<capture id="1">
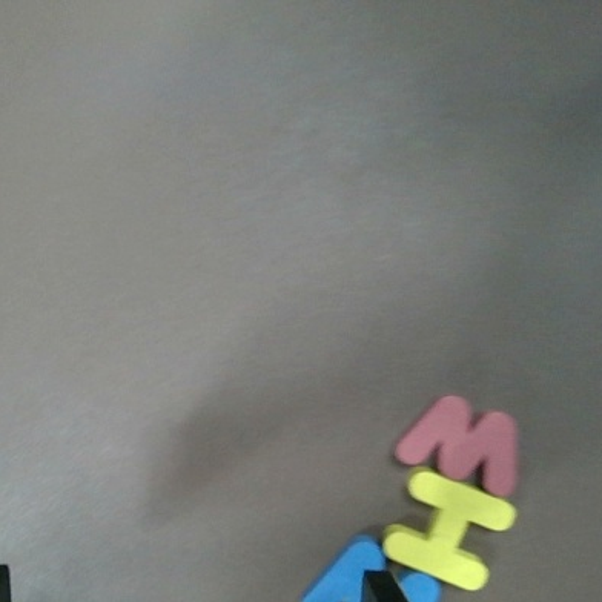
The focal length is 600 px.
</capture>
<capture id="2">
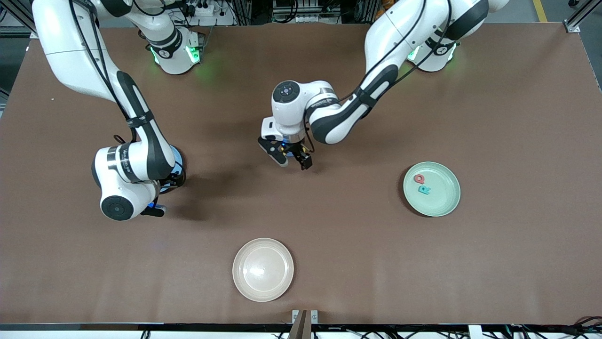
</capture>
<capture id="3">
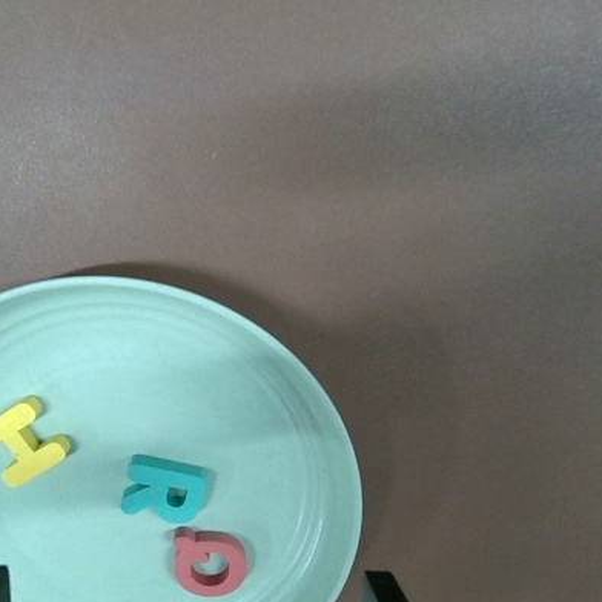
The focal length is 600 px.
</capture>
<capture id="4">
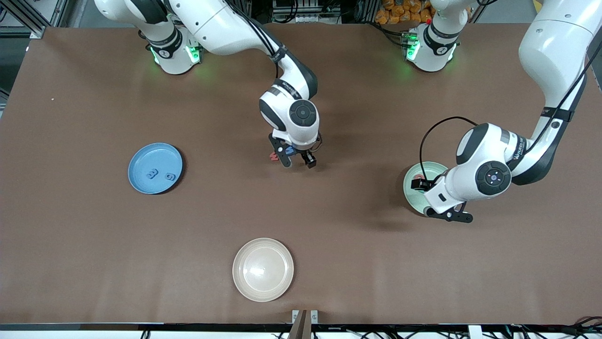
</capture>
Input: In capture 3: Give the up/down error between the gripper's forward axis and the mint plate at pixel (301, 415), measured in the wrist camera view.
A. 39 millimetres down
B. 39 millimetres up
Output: B
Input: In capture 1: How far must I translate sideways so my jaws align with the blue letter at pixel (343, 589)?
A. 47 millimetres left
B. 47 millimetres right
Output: B
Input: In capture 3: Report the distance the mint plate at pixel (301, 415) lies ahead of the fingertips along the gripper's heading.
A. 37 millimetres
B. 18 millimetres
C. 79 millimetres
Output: C
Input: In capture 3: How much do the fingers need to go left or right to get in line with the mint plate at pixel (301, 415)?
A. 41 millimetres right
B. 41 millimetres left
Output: A
